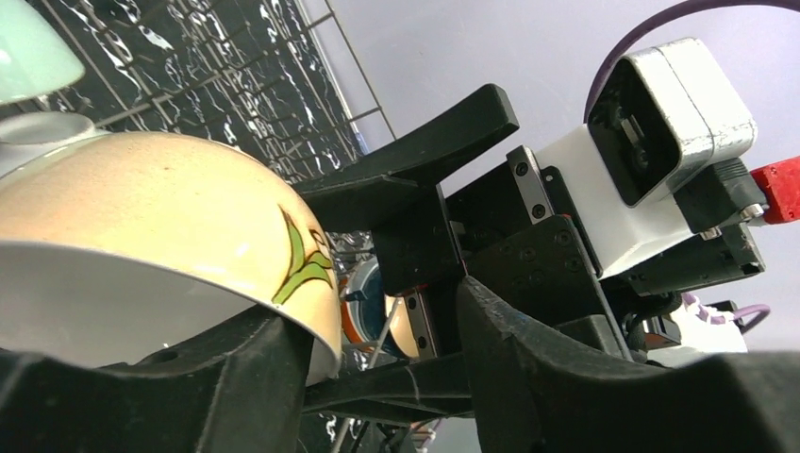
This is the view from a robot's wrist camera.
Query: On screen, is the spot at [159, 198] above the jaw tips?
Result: yes
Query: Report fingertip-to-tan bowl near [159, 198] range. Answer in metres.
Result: approximately 0.080m
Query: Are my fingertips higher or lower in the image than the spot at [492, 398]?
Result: higher
